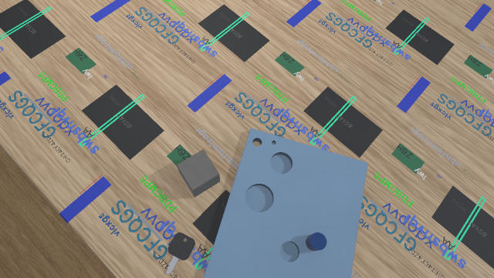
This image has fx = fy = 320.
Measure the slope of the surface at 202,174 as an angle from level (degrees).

About 0°

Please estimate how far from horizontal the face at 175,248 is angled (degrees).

About 0°

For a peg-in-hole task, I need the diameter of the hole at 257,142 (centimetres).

About 1.1 cm

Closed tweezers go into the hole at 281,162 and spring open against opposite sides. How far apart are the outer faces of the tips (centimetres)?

About 2.7 cm

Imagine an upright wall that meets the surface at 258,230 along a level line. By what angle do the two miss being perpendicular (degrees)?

About 0°

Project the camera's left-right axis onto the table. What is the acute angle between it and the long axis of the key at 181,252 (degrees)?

About 64°

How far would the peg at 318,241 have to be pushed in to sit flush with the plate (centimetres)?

About 1.8 cm

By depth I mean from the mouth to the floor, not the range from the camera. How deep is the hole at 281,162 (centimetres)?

About 0.9 cm

